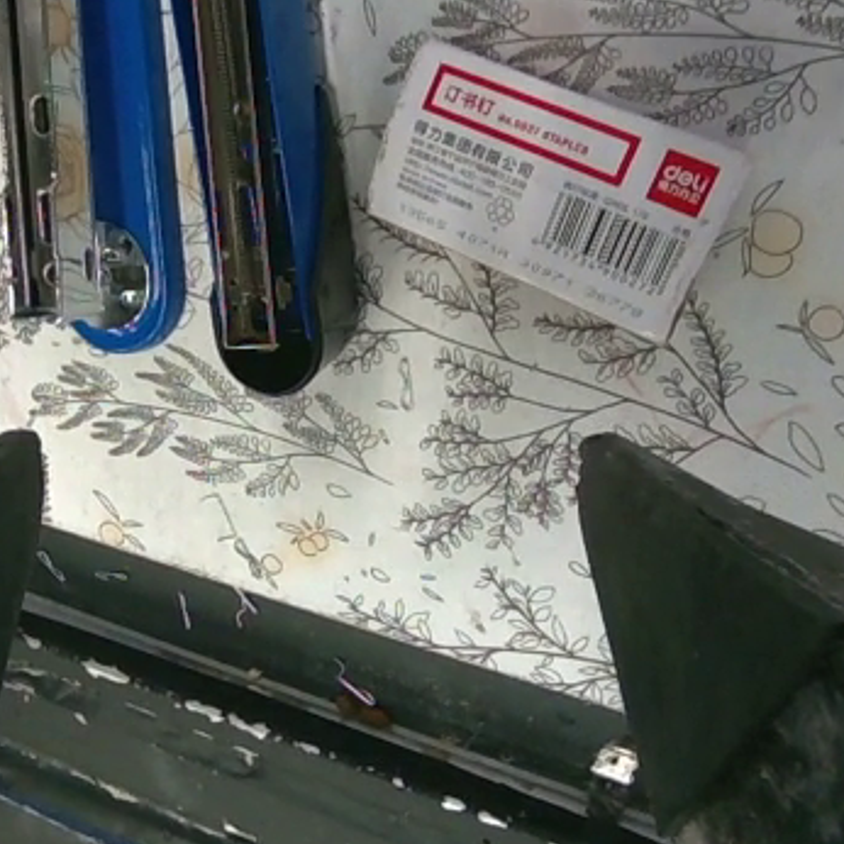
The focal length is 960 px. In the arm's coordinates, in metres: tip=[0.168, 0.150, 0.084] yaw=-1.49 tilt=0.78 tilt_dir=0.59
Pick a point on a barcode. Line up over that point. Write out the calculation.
Barcode: pixel (615, 250)
Spot straight below the gripper: (464, 354)
Error right in the picture ≈ 0.035 m
Error up in the picture ≈ 0.028 m
Picture right, in the arm's axes = (cos(yaw), sin(yaw)) = (cos(-1.49), sin(-1.49)) = (0.081, -0.997)
Picture up, in the arm's axes = (-sin(yaw), cos(yaw)) = (0.997, 0.081)
Move = error right × picture right + error up × picture up = 0.035 × (0.081, -0.997) + 0.028 × (0.997, 0.081) = (0.031, -0.033) m
Goal = tip + move = (0.168, 0.150) + (0.031, -0.033) = (0.199, 0.117) m
Distance to move = √(0.031² + (-0.033)²) = 0.045 m
Lined up before the move (within 0.02 m)? 0.045 ≥ 0.02, so no
